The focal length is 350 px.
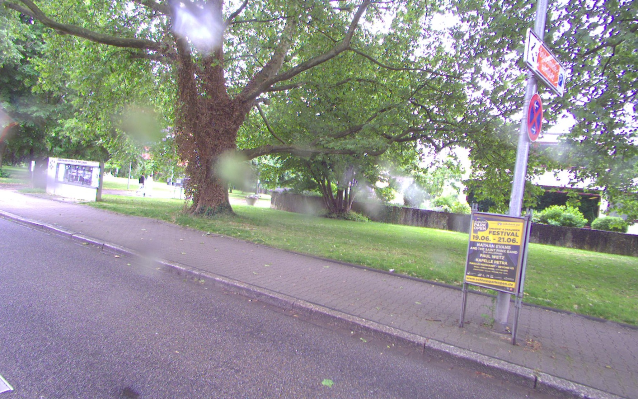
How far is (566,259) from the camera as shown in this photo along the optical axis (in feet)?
42.5

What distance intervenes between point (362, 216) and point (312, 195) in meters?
4.80

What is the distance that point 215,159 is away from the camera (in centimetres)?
1298

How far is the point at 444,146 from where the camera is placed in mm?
16122

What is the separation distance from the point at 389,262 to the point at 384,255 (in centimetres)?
83

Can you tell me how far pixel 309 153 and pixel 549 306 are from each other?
10.9m

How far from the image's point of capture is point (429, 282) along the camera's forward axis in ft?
23.3

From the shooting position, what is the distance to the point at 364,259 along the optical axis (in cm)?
825

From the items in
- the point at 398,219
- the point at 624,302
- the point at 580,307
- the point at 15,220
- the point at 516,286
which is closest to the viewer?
the point at 516,286

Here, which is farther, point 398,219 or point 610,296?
point 398,219

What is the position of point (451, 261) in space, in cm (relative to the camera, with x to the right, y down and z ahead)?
(350, 158, 924)

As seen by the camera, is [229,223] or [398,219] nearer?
[229,223]

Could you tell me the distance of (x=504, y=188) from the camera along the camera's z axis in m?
15.9

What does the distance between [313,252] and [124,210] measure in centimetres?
906

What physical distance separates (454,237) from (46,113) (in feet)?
99.3

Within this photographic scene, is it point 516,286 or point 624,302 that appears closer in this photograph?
point 516,286

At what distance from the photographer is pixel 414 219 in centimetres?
2567

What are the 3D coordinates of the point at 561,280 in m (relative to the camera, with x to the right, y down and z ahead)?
(5.74, 1.86, 8.26)

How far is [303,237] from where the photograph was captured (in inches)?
442

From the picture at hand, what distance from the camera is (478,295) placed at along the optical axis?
646 centimetres

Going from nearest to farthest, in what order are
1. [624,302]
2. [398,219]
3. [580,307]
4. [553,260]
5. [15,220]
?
[580,307] → [624,302] → [15,220] → [553,260] → [398,219]

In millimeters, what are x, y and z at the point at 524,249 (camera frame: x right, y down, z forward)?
(2490, 586, 4254)

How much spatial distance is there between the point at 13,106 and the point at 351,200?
25861mm
